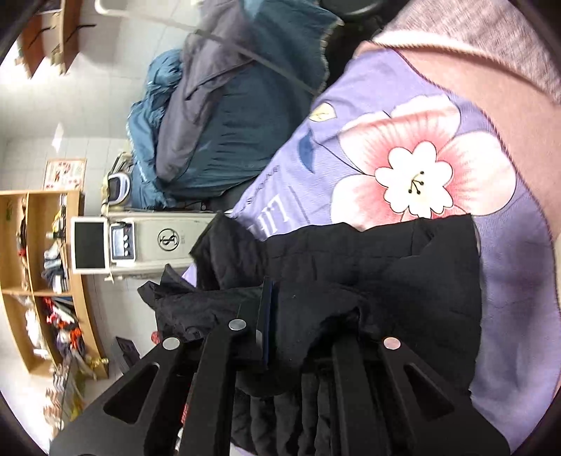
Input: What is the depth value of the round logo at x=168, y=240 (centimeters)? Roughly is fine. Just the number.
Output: 114
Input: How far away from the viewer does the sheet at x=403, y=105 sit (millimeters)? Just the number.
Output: 142
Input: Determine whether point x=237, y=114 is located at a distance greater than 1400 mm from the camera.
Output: No
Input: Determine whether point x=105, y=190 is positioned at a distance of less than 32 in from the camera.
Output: No
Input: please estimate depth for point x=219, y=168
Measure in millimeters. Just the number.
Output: 1125
